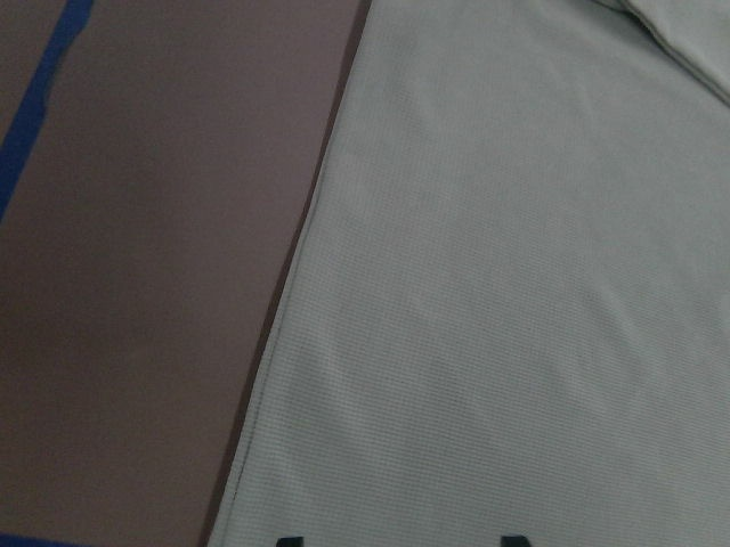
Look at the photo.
the spot at (87,199) vs the spot at (529,98) nearer ... the spot at (87,199)
the spot at (396,305) depth from viewpoint ... 24 centimeters
the spot at (205,298) observed depth ... 22 centimeters
3D dist the spot at (205,298) to the spot at (529,98) ... 20 centimeters
the spot at (455,361) distance from viewpoint ... 25 centimeters
camera depth of the spot at (132,328) ... 20 centimeters
